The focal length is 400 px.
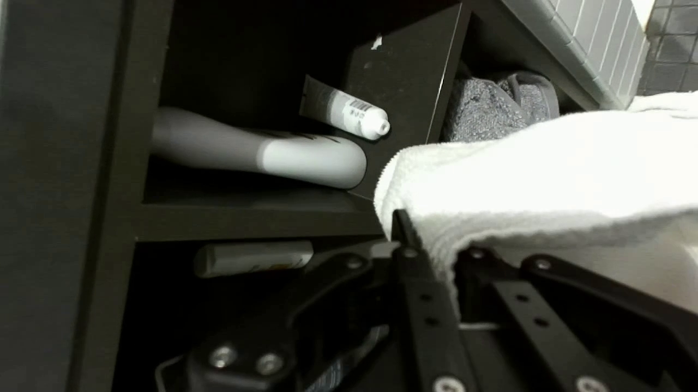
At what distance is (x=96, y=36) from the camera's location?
16.3cm

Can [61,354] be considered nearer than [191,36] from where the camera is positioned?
Yes

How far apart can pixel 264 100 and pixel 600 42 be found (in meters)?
0.45

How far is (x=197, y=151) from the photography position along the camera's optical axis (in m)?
0.27

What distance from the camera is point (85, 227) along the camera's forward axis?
0.18m

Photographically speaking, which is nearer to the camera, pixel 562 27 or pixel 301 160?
pixel 301 160

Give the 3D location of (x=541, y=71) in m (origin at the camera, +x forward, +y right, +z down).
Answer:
(0.512, 0.246, -0.160)

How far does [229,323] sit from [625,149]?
1.074 ft

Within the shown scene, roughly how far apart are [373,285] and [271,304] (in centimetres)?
3.3

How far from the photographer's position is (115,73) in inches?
6.74

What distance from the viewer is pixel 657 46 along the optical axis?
775mm

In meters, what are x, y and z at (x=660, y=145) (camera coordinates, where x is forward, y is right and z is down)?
(0.137, 0.106, -0.017)

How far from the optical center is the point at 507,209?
0.14m

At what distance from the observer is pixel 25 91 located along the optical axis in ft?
0.49

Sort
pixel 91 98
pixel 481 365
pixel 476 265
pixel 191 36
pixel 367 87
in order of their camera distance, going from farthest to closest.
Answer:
pixel 367 87 > pixel 191 36 > pixel 91 98 > pixel 476 265 > pixel 481 365

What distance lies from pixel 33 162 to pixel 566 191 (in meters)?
0.20

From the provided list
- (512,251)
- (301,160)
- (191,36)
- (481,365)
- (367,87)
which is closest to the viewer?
(481,365)

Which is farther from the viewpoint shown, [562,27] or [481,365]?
[562,27]

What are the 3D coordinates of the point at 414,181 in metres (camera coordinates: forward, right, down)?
(0.163, 0.026, -0.006)

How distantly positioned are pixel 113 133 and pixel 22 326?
0.09 meters

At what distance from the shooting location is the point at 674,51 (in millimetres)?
759

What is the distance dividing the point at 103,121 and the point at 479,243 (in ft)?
0.53

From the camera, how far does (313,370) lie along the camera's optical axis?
0.336 ft
